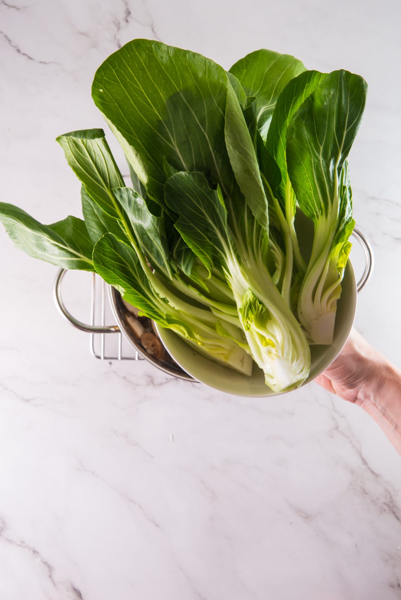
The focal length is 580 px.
[request] What's the real length of the pot handle at 70,316, longest dimension? Measure in mm.
[reply] About 101 mm, I think.
[request] How far is the pot handle at 70,316 from where the picture was taken? Measure in mm.
[reply] Approximately 736 mm.
[request] The light green ceramic bowl at 257,377: how wide? Measure in mm.
[reply] My estimate is 179 mm.
[request] How long is the leafy green vegetable at 324,191, measured along its longest visible side? Measure in mm.
[reply] It measures roughly 253 mm.
